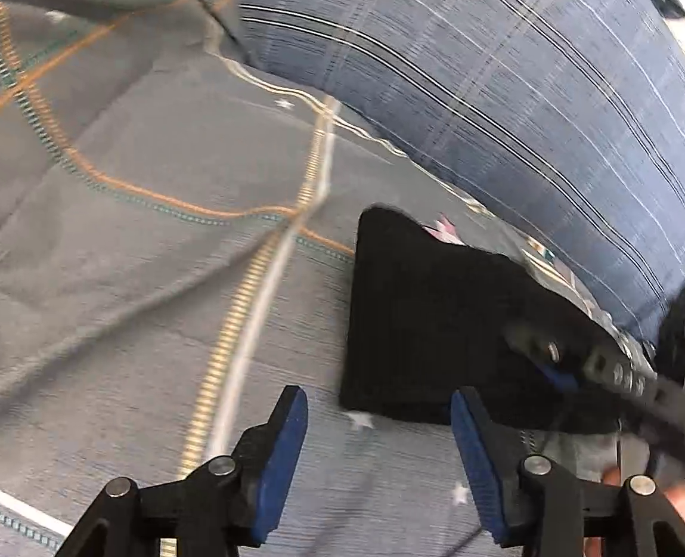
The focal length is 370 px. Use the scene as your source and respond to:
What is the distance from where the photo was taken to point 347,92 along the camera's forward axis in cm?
38.0

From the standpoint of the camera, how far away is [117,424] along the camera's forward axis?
130 millimetres

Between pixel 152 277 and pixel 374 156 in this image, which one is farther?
pixel 374 156

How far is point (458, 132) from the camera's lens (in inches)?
15.84

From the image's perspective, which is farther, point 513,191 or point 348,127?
point 513,191

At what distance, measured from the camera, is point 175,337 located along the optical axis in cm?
16.5

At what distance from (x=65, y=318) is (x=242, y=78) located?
281 mm

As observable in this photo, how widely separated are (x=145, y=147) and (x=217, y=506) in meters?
0.229

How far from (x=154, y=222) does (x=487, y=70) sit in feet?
1.236

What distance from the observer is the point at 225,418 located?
157 mm

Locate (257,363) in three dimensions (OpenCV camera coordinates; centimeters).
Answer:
(-4.4, 4.2, 18.0)

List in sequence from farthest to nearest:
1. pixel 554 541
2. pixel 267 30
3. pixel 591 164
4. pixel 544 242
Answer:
pixel 544 242 → pixel 591 164 → pixel 267 30 → pixel 554 541

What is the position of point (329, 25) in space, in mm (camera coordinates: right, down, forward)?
(-21, -271, 326)

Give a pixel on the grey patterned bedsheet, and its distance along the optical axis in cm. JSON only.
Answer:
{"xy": [144, 254], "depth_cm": 17.7}

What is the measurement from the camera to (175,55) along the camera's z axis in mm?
253

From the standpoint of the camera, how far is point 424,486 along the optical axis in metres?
0.184

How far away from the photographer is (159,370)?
0.502ft

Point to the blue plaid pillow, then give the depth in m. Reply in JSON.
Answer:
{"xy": [472, 64], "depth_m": 0.348}

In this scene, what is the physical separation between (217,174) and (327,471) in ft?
0.641
